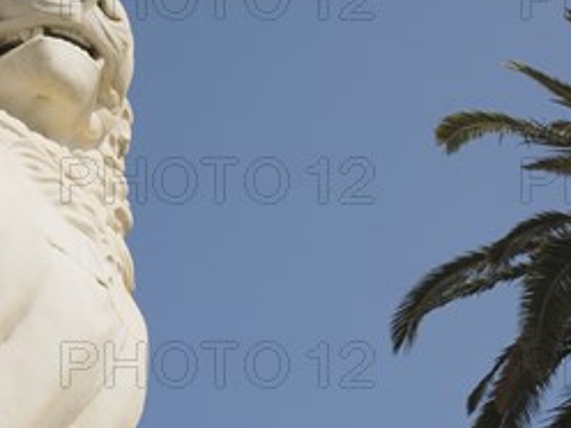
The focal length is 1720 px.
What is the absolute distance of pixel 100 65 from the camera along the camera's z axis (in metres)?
4.73

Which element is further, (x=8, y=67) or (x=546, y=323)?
(x=546, y=323)

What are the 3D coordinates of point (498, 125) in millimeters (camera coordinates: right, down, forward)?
(1845, -768, 14921)

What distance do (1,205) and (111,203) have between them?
0.68 meters

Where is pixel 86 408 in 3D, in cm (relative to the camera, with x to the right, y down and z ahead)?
(-46, 45, 401)

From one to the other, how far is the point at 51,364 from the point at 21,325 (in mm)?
112

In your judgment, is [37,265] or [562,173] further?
[562,173]

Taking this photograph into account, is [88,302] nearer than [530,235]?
Yes

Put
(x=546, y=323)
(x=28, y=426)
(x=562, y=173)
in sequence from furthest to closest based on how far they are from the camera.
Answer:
(x=562, y=173) > (x=546, y=323) > (x=28, y=426)

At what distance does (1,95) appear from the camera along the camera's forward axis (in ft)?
15.1

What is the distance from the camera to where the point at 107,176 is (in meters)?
4.66

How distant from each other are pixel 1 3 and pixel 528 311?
890cm

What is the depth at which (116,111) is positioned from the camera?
480 cm

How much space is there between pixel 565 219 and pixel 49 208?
1078 cm

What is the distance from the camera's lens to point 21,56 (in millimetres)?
4586

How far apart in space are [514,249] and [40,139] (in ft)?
34.9

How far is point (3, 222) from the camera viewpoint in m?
3.91

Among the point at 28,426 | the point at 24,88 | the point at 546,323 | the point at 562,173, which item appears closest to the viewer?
the point at 28,426

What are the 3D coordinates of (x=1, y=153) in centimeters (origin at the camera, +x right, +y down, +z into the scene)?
(-71, -15, 428)

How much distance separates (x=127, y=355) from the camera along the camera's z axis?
4.20 meters

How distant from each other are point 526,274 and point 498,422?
5.88ft

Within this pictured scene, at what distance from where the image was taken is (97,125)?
15.5ft

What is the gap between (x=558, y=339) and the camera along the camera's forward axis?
13.0 metres
